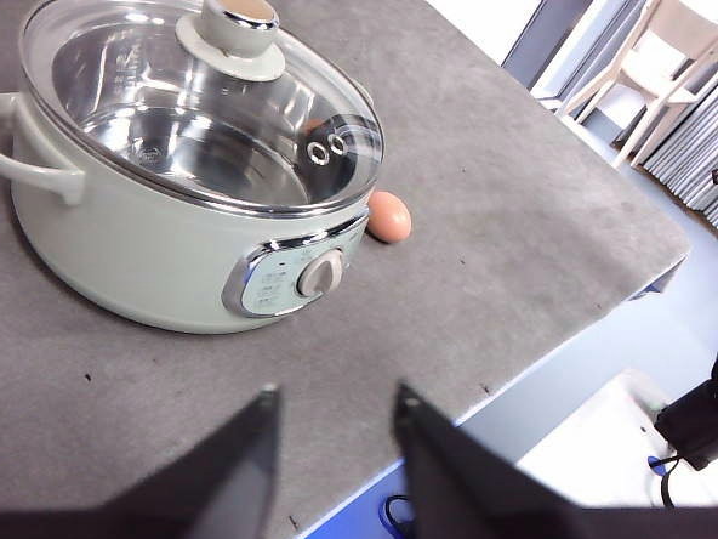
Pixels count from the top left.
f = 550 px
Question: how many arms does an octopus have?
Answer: an octopus has eight arms.

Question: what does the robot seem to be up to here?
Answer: probably cooking an egg

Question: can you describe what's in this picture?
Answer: a pale electric pot with a glass lid sits next to a brown egg, with gripper fingers in the foreground and a wooden chair in the background.

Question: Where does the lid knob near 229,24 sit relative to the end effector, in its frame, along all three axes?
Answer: Left 6.3 cm, up 10.5 cm and forward 24.1 cm

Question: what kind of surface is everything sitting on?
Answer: it's all on a table with a mottled grey top.

